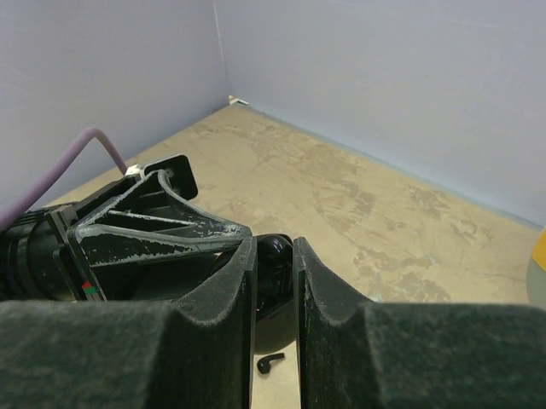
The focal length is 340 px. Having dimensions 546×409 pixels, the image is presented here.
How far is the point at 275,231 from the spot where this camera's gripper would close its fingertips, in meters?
0.355

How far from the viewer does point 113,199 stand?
0.193 metres

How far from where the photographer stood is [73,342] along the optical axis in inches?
1.28

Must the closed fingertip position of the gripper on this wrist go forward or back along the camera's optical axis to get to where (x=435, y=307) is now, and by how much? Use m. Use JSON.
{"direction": "back", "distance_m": 0.115}

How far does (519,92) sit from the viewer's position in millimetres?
424

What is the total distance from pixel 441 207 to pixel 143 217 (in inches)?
18.55

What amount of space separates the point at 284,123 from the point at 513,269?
495mm

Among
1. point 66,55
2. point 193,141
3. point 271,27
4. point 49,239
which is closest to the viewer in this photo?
point 49,239

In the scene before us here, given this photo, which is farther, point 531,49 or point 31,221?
point 531,49

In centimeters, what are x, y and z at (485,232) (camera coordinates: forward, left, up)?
(47.8, -29.9, -3.4)

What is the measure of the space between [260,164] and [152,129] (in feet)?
0.900

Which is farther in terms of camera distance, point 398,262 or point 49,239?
point 398,262

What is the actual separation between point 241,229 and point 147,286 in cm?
6.1

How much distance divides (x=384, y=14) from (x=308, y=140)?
0.258 metres

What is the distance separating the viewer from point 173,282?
171 millimetres

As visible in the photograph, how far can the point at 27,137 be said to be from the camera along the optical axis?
55.4cm

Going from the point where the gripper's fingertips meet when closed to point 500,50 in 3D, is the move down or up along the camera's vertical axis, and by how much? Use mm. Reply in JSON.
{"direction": "up", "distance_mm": 213}

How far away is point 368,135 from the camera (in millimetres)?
627

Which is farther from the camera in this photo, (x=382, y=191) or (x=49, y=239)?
(x=382, y=191)

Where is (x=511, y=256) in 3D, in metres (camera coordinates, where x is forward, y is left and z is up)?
(0.446, -0.314, -0.064)

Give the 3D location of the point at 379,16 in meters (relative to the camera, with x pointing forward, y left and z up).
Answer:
(0.492, -0.149, 0.286)

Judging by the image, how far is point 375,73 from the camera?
1.795 ft

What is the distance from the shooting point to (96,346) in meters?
0.032

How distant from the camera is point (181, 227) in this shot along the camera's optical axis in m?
0.177

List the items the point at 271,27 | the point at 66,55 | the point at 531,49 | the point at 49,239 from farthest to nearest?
the point at 271,27 > the point at 66,55 > the point at 531,49 > the point at 49,239

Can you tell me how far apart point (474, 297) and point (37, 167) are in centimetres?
71.4

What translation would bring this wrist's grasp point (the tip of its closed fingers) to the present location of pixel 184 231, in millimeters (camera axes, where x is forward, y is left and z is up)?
(22, 47, 4)
